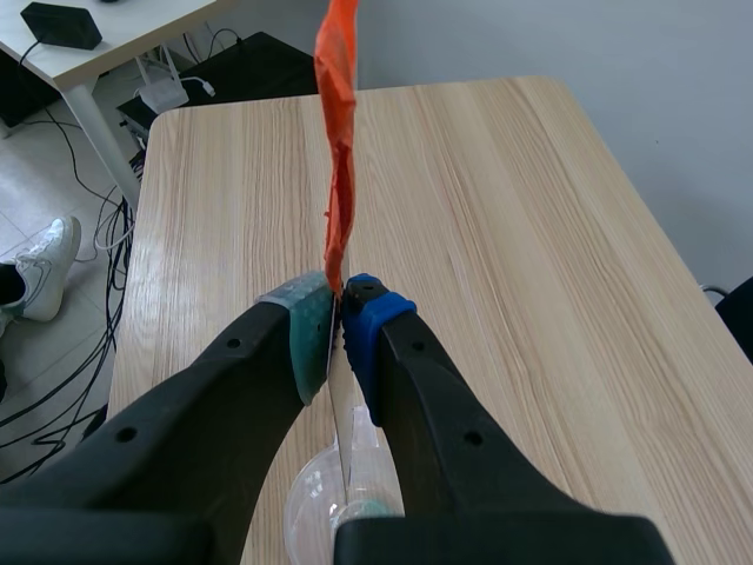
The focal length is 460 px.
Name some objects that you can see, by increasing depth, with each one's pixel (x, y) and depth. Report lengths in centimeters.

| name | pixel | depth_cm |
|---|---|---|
| clear plastic cup | [315, 502] | 33.1 |
| black power adapter | [62, 26] | 71.6 |
| white desk | [128, 28] | 78.3 |
| white sneaker | [44, 270] | 130.6 |

